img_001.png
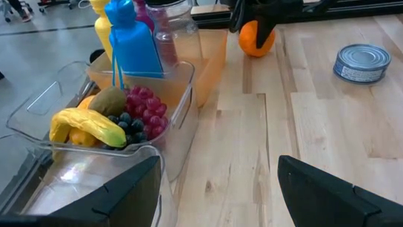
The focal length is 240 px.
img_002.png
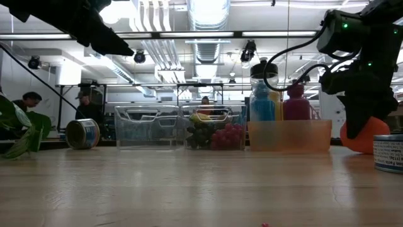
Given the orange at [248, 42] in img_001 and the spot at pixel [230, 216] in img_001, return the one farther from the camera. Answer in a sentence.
The farther one is the orange at [248, 42] in img_001.

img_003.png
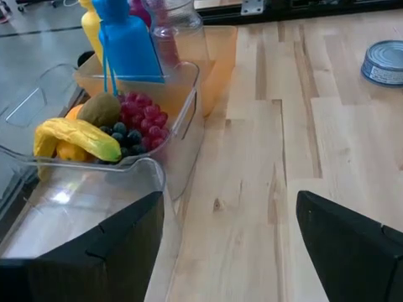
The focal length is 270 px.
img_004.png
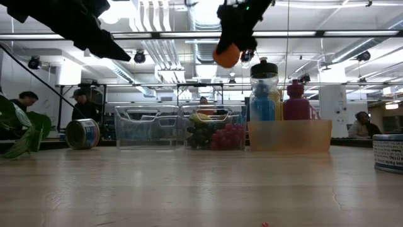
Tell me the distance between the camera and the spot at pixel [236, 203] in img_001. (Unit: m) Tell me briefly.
Close to 0.302 m.

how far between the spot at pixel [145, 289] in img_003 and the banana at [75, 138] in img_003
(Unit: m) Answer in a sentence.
It comes to 0.265 m.

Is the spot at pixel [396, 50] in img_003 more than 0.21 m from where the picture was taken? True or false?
true

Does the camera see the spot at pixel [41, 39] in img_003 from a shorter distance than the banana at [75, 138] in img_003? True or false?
false

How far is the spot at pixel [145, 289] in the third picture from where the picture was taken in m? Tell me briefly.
Around 0.086 m.

